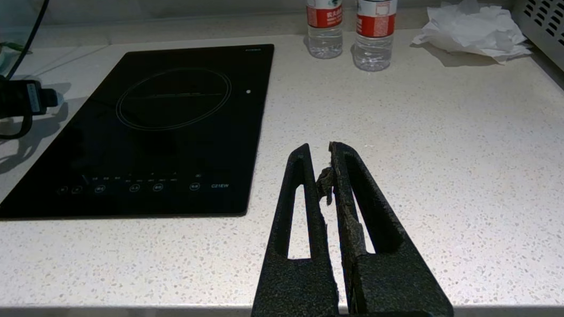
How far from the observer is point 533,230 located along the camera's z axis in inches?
13.45

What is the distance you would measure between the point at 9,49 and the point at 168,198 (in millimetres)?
640

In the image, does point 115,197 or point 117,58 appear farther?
point 117,58

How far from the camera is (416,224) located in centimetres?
36.1

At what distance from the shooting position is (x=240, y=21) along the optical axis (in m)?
0.74

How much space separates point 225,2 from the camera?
727 mm

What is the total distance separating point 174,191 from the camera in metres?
0.43

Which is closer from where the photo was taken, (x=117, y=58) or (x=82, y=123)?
(x=82, y=123)

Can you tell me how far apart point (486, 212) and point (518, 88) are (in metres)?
0.28

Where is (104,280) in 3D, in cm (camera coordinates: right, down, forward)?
(-17.8, 12.3, 35.3)

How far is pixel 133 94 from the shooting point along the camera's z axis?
605 mm

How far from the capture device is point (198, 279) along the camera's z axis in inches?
13.46

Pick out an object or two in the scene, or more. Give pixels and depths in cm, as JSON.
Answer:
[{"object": "white speckled counter", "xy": [490, 183], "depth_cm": 39.1}]

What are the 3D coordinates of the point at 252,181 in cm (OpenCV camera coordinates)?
(-3.6, 2.8, 42.9)

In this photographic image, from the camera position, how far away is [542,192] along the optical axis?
375 mm

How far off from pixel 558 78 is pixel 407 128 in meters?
0.29

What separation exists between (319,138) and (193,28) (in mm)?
441
